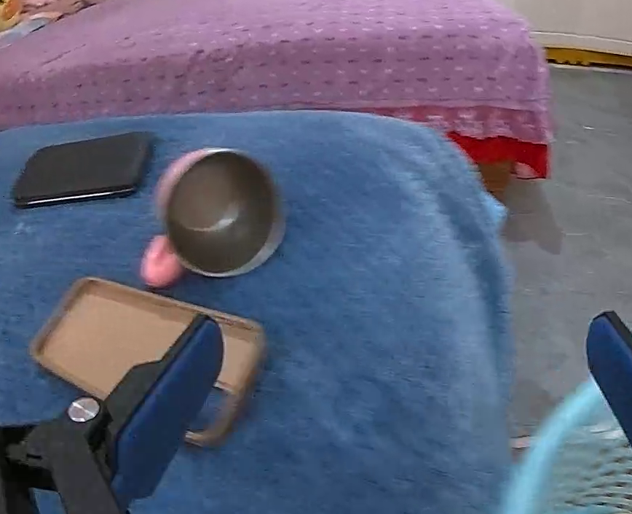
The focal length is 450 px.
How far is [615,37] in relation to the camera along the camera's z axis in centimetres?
186.3

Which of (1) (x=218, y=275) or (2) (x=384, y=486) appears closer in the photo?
(2) (x=384, y=486)

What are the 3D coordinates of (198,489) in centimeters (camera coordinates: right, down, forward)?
(-5.8, 10.7, 18.2)

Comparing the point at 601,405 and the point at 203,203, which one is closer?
the point at 601,405

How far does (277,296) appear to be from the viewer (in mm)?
263

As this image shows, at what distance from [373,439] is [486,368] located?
9.1 centimetres

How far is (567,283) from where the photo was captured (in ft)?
2.927

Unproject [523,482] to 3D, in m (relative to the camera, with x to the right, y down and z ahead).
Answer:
(0.083, 0.103, 0.164)

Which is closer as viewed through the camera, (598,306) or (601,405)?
(601,405)

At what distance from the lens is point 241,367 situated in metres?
0.227

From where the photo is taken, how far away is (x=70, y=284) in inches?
11.53

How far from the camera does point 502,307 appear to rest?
1.165ft

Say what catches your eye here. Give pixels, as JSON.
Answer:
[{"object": "light blue mesh basket", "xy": [547, 443]}]

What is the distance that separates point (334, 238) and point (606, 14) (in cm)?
250.1

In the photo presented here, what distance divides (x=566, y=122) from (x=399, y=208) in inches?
61.35

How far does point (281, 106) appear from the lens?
0.963m

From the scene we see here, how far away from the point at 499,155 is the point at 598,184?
46.9 cm

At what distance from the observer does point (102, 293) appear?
27.9 cm
